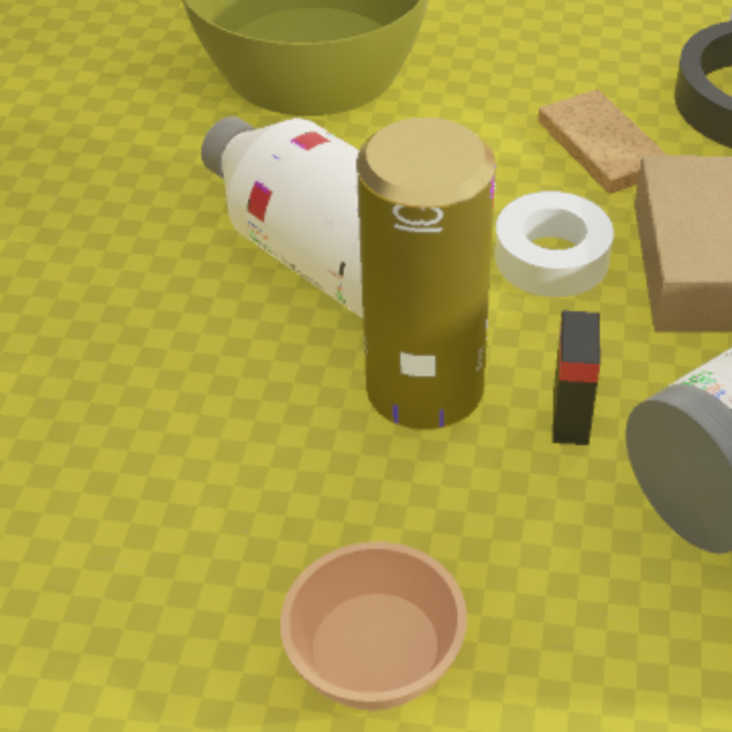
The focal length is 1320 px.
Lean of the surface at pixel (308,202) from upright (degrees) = 50
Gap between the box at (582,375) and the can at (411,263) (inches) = 1.2
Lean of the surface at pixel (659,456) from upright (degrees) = 0
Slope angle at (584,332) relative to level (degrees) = 0
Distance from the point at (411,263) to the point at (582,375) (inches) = 3.5
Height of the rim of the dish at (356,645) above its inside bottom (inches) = 0.8
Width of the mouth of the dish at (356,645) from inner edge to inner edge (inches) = 2.4
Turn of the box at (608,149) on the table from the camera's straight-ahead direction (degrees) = 24
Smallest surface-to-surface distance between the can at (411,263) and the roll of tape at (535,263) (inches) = 2.2
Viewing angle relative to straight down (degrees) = 43
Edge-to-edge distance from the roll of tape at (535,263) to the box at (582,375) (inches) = 2.5
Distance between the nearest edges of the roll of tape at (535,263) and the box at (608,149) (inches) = 1.2
